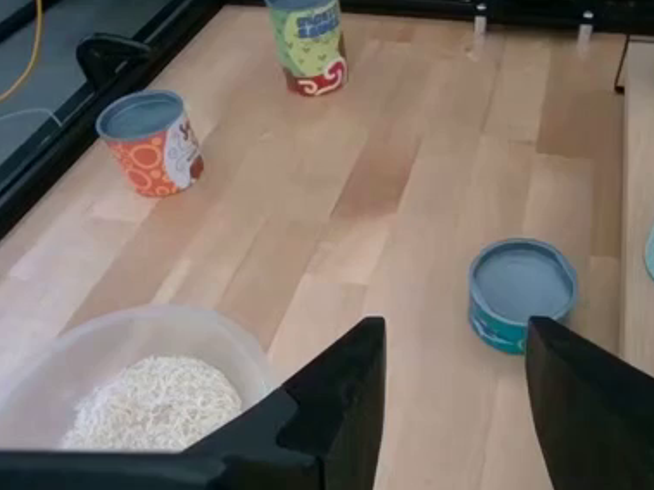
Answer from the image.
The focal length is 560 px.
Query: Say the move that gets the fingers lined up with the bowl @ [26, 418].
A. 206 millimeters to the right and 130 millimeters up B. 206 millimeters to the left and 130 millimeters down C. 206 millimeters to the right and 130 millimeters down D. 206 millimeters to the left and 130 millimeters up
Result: B
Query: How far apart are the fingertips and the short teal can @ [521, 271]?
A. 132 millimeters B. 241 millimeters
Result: B
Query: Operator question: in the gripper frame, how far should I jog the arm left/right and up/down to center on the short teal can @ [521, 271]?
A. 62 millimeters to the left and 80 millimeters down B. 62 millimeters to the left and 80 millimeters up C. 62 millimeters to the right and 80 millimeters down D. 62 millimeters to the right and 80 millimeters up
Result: C
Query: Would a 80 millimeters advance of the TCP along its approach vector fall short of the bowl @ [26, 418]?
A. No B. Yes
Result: B
